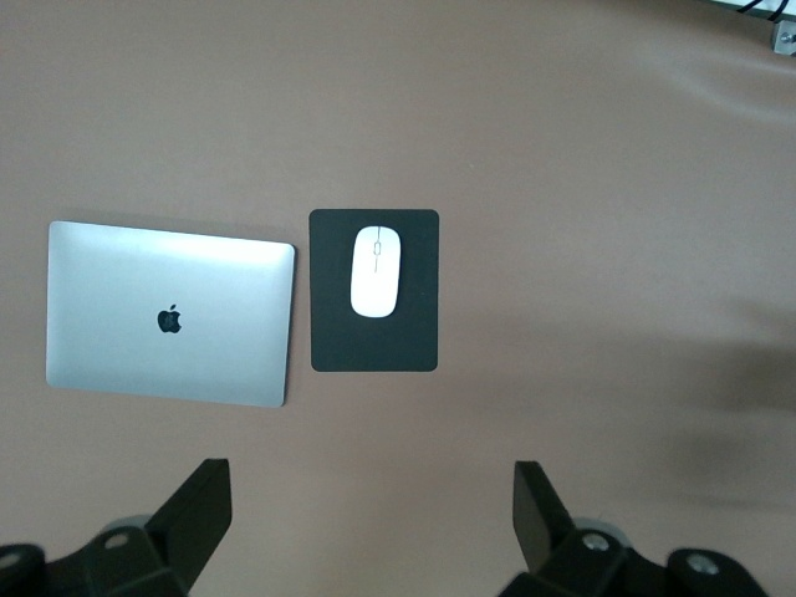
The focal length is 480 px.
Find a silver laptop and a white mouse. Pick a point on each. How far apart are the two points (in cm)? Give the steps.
Silver laptop: at (158, 314), depth ~ 60.9 cm
White mouse: at (377, 245), depth ~ 59.9 cm
Difference across the image ~ 29.1 cm
Depth difference = 60.9 - 59.9 = 1.0 cm
Straight-line distance = sqrt(difference across the image**2 + depth difference**2) = sqrt(29.1**2 + 1.0**2) = 29.1 cm
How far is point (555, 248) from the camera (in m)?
0.63
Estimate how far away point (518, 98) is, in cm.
60.6
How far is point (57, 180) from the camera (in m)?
0.60
